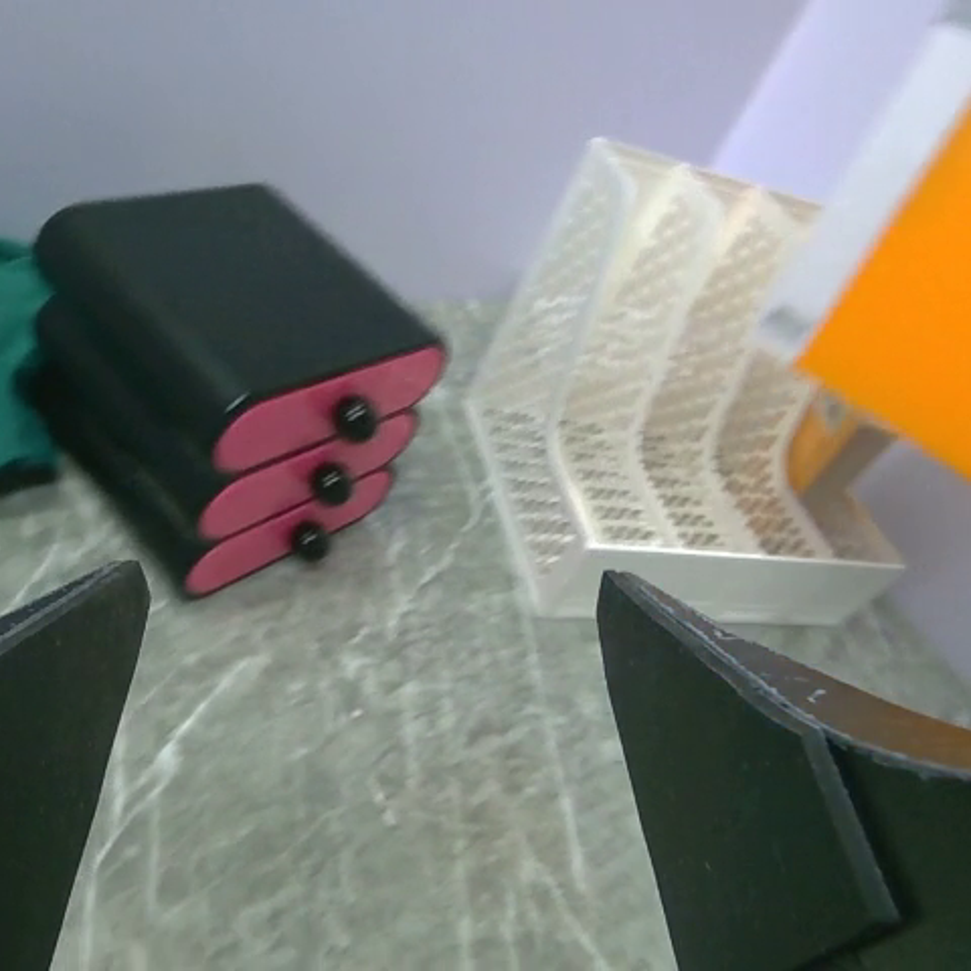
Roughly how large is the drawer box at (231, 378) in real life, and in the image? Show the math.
Actual span: about 28.7 cm
Edges: (74, 207), (360, 518)
Span in the image = sqrt((360 - 74)^2 + (518 - 207)^2) = 423 px
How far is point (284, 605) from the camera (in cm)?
55.6
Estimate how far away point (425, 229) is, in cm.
83.8
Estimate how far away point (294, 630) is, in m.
0.54
